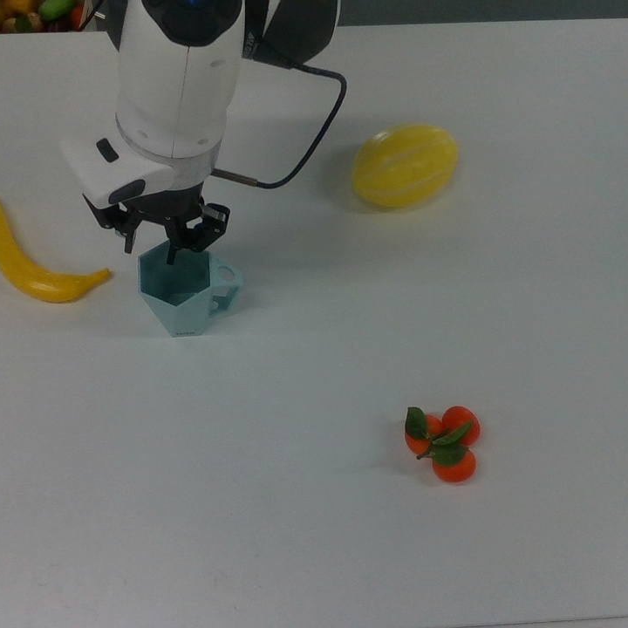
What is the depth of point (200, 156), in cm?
62.1
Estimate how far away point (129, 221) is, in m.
0.754
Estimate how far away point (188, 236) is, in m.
0.789
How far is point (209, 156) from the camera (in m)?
0.635
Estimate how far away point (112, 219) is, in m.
0.775
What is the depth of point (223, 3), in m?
0.519
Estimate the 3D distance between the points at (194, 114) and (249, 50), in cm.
9.6
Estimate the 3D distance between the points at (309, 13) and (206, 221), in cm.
23.1
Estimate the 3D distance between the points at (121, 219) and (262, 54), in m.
0.241
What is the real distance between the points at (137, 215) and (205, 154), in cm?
14.1
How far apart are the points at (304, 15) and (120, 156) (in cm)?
18.1
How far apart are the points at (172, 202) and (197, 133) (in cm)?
10.2
